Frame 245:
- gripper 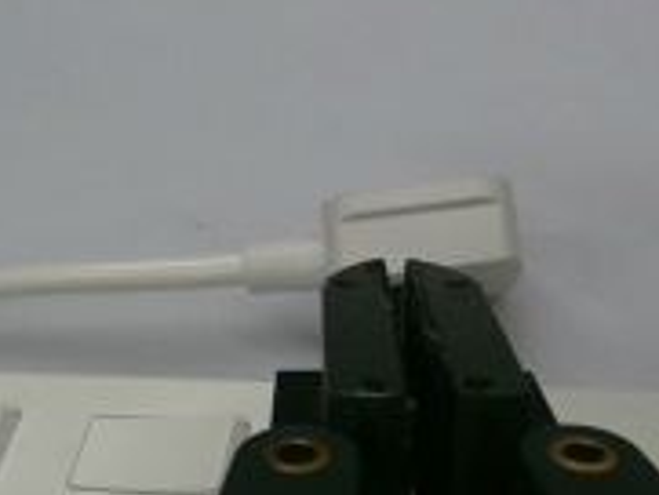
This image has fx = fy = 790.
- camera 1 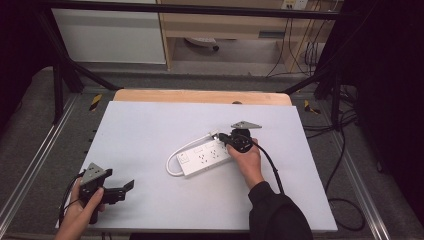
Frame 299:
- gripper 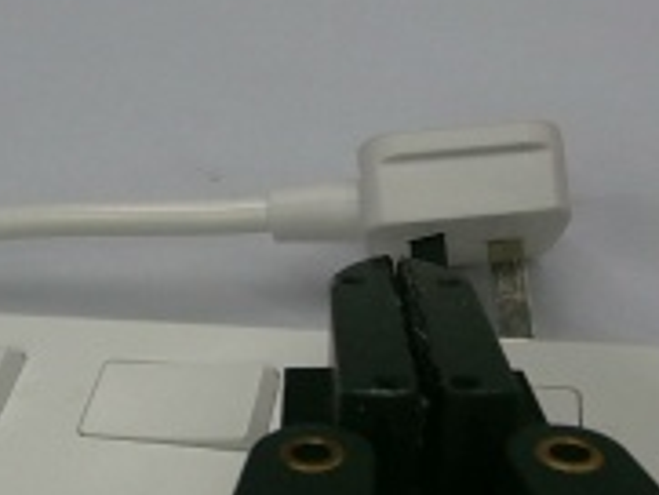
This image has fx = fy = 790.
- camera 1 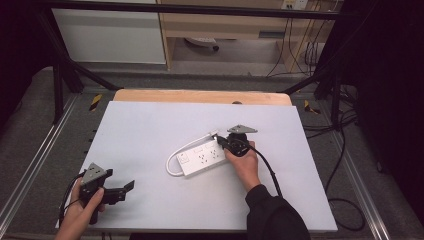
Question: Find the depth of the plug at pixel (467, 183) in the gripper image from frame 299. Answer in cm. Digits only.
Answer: 13.2

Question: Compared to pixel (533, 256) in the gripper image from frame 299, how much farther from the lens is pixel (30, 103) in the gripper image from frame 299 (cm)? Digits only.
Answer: 6.5

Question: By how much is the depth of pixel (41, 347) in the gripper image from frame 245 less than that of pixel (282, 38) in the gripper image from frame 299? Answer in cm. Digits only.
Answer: 4.3

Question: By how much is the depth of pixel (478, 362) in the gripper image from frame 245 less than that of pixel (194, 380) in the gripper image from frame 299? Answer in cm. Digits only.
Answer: 4.3

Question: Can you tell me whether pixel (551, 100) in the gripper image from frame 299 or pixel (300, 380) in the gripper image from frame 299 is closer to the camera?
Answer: pixel (300, 380) in the gripper image from frame 299

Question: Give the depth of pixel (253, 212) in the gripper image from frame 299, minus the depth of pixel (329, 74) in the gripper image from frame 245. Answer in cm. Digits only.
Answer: -8.6

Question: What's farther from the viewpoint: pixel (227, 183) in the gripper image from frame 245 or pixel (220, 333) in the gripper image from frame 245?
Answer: pixel (227, 183) in the gripper image from frame 245

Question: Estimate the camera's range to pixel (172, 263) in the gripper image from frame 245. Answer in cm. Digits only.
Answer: 16.1

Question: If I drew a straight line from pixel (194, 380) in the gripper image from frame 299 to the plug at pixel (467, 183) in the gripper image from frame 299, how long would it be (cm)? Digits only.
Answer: 5.5

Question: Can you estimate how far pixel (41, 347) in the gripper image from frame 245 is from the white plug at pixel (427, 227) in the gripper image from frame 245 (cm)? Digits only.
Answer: 9.9

